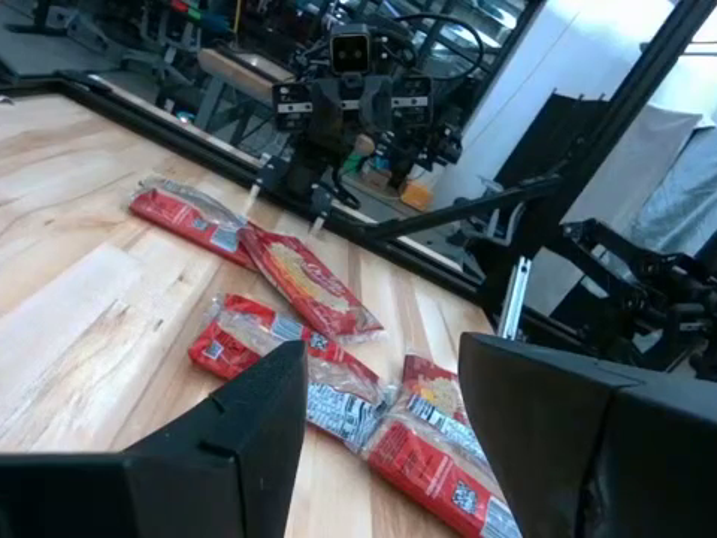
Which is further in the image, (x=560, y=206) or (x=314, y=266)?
(x=560, y=206)

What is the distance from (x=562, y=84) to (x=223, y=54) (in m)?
2.182

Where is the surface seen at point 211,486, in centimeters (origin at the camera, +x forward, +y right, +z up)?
(4.8, -1.5, -2.2)

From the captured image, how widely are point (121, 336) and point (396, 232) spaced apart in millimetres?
532

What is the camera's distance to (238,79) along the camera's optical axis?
78.82 inches

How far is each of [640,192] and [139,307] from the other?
1.999 meters

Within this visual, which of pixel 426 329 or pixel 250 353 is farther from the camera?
pixel 426 329

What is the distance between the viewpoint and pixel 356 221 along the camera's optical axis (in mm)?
812

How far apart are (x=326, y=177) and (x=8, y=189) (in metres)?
0.450

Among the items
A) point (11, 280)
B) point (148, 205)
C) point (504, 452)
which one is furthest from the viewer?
point (148, 205)

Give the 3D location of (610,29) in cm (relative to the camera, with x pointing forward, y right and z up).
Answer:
(299.3, 151.8, 145.0)

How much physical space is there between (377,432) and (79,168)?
449mm

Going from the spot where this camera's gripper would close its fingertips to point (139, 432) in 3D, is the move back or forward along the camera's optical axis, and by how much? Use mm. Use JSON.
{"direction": "forward", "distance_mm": 167}

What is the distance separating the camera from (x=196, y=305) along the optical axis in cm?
42.3

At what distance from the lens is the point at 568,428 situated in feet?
0.217

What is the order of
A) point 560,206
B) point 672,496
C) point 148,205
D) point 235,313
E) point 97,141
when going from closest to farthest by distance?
point 672,496 → point 235,313 → point 148,205 → point 97,141 → point 560,206

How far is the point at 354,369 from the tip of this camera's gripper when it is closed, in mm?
325

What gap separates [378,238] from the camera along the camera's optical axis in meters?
0.817

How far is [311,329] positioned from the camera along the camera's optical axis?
0.467 meters

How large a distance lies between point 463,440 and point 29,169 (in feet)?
1.623

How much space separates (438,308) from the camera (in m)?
0.733

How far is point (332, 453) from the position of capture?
0.346m

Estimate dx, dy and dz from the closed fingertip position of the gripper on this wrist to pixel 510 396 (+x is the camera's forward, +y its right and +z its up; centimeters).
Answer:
(-2.8, 2.0, -0.1)

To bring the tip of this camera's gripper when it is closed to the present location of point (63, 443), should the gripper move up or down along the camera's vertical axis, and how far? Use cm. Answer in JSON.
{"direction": "down", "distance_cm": 7.2}

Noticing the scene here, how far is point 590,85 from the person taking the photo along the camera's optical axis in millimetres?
3105

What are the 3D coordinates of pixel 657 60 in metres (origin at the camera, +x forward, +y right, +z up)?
(0.709, 0.427, 0.298)

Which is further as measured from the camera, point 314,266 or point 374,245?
point 374,245
